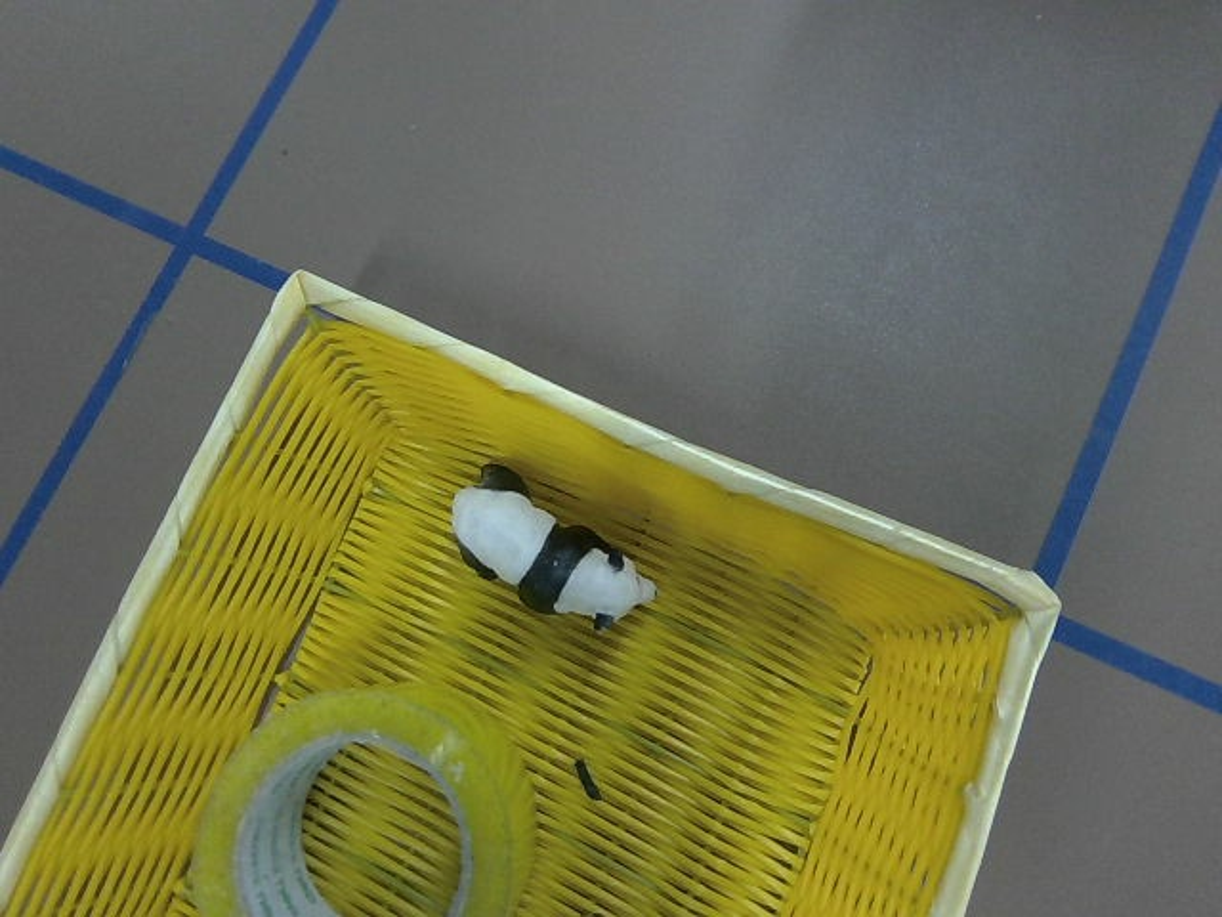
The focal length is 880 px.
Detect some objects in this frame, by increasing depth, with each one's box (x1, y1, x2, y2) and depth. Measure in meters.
clear tape roll: [191, 688, 535, 917]; 0.316 m
panda figurine: [453, 464, 657, 630]; 0.317 m
yellow woven basket: [0, 273, 1058, 917]; 0.339 m

